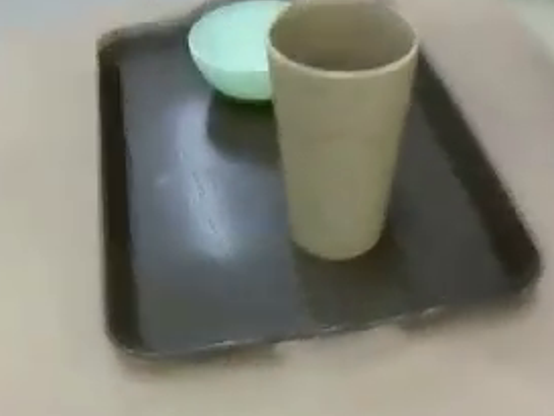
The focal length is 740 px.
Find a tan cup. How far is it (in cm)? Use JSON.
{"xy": [341, 53], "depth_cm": 43.9}
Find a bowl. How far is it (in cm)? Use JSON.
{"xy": [230, 35], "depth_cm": 59.9}
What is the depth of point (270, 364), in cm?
45.5
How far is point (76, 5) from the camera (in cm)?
254.4
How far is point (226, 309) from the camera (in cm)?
48.0
